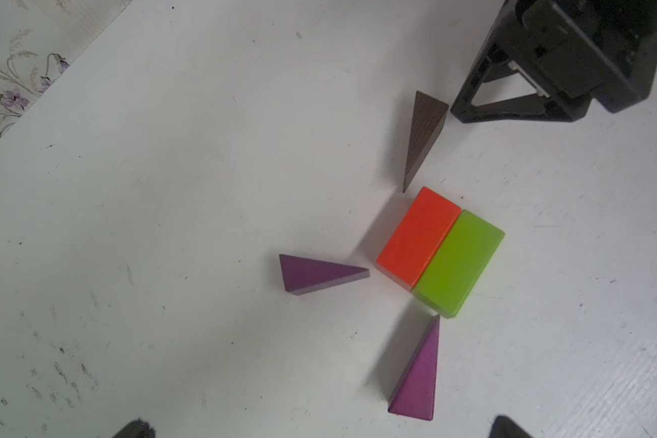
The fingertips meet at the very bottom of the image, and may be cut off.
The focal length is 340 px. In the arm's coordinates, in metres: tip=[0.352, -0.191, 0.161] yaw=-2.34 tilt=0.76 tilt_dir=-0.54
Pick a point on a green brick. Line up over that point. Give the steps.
Green brick: pixel (472, 240)
Going straight down, the gripper lands at: (366, 379)
Error right in the image ≈ 0.073 m
Error up in the image ≈ 0.082 m
Image right, in the arm's axes = (cos(yaw), sin(yaw)) = (cos(-2.34), sin(-2.34)) = (-0.696, -0.718)
Image up, in the arm's axes = (-sin(yaw), cos(yaw)) = (0.718, -0.696)
Move = error right · image right + error up · image up = 0.073 · (-0.696, -0.718) + 0.082 · (0.718, -0.696) = (0.008, -0.109) m
New position = tip + move = (0.352, -0.191) + (0.008, -0.109) = (0.360, -0.300) m
Length of the move = √(0.008² + (-0.109)²) = 0.109 m
Lined up already (within 0.02 m)? 0.109 ≥ 0.02, so no
